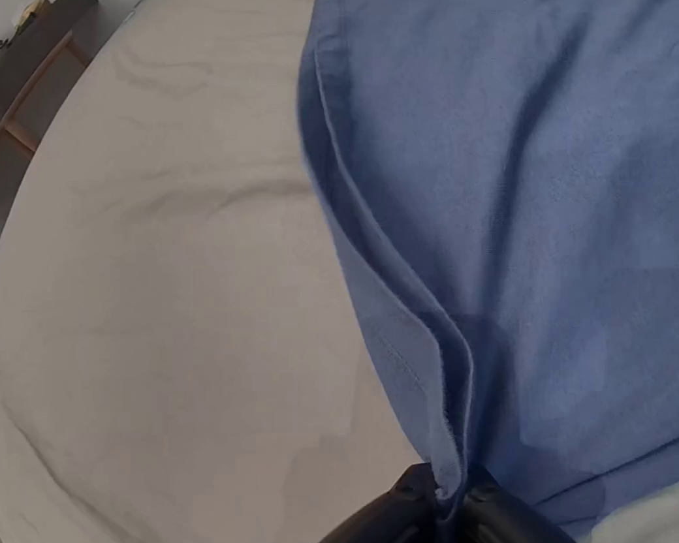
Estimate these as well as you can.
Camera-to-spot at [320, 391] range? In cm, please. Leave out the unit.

12.7

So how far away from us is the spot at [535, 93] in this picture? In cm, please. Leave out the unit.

15.1

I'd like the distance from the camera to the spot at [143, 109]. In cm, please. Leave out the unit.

31.8

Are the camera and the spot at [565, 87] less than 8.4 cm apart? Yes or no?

no

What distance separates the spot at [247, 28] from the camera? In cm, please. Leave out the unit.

29.3

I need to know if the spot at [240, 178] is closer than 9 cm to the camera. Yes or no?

no

